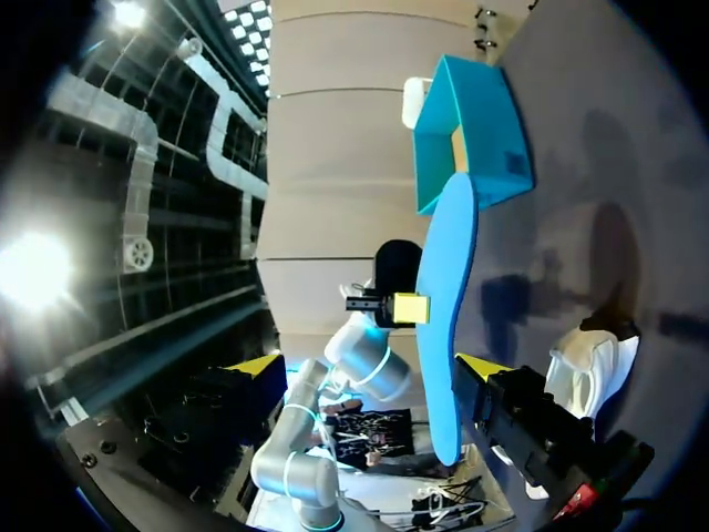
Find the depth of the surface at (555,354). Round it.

approximately 17 cm

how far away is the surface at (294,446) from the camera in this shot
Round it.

approximately 41 cm

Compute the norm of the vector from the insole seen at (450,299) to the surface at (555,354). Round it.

approximately 14 cm

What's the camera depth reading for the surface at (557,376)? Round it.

approximately 20 cm

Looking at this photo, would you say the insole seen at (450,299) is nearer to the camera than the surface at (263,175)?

yep

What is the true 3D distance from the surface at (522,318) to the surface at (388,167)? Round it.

approximately 167 cm

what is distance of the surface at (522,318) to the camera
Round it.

approximately 38 cm

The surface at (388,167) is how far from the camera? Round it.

approximately 176 cm

